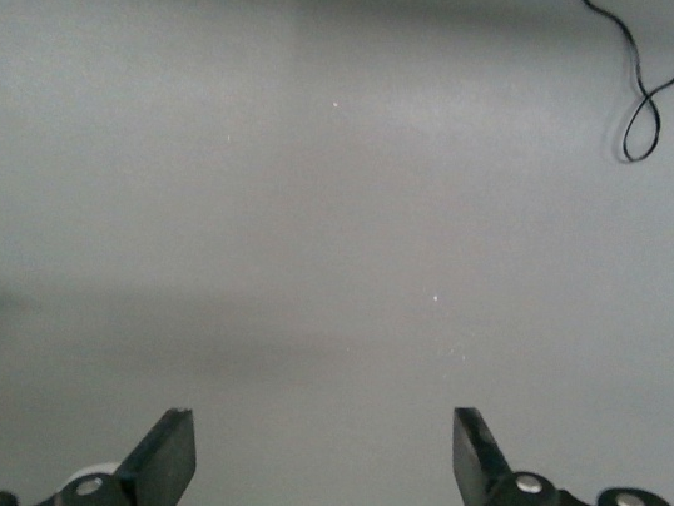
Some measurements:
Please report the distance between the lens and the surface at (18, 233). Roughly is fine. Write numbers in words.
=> Twenty-three inches.
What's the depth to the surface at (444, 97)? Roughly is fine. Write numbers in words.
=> Twenty-two inches.
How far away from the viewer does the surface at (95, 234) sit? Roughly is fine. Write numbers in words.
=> Twenty-three inches.
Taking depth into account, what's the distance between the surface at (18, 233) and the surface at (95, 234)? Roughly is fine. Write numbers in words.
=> Four inches.
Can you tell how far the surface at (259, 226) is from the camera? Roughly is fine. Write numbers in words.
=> Twenty-three inches.
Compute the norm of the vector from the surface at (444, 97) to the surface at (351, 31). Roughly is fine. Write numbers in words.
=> Five inches.
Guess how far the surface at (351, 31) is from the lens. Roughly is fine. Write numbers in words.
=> Twenty-one inches.
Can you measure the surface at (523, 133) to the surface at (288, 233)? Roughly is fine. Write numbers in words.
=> Twelve inches.
